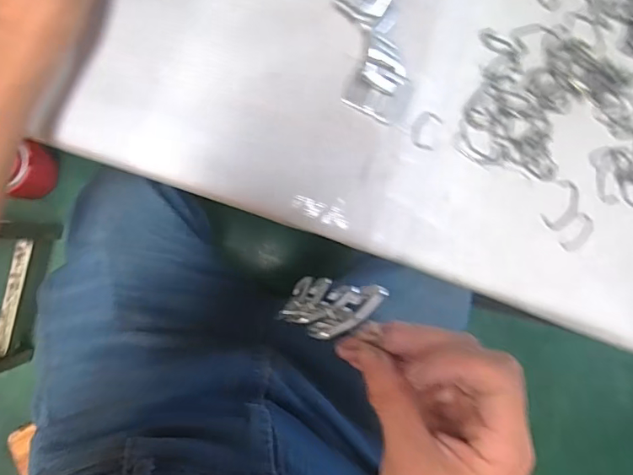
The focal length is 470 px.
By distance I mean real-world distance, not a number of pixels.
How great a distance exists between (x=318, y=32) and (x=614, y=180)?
0.261 metres

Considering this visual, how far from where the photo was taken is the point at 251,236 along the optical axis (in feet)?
3.684

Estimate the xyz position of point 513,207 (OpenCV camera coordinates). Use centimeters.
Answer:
(15.1, -2.5, 38.5)

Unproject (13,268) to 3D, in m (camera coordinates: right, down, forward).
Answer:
(-0.627, 0.065, 0.918)

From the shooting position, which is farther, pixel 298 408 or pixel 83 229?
pixel 83 229

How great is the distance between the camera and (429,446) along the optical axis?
0.225 metres

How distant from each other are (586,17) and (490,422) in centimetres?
34.7

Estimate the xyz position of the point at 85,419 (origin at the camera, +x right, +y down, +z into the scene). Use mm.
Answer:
(-180, 141, 360)

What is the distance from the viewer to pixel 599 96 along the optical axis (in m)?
0.396

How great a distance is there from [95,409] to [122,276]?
0.378 feet

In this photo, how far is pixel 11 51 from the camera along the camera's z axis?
257 mm

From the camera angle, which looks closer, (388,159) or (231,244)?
(388,159)

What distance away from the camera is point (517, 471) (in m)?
0.219

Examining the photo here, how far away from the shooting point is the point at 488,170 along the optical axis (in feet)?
1.250

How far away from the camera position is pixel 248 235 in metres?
1.121

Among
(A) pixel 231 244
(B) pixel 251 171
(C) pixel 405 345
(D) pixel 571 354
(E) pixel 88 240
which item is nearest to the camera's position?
(C) pixel 405 345

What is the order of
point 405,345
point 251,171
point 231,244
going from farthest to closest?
point 231,244 > point 251,171 > point 405,345

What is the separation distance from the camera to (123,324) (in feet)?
1.302

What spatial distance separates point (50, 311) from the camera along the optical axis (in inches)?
16.44

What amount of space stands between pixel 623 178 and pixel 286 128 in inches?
10.58

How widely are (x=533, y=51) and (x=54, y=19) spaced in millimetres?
357

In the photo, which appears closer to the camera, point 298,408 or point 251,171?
point 251,171

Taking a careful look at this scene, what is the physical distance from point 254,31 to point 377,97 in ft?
0.359
